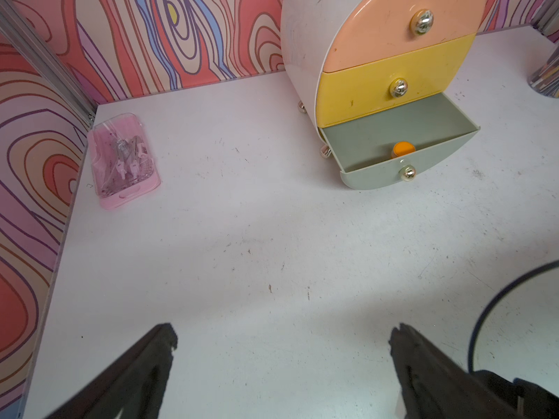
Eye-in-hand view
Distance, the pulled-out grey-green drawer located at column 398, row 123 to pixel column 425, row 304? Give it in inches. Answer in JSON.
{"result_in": 10.3}
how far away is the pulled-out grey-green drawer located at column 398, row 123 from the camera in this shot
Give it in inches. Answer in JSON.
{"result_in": 15.0}
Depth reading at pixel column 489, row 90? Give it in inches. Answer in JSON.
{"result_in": 19.8}
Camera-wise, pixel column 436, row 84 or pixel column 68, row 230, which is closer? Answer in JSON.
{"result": "pixel column 436, row 84"}
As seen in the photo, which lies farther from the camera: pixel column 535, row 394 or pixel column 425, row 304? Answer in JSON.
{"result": "pixel column 425, row 304"}
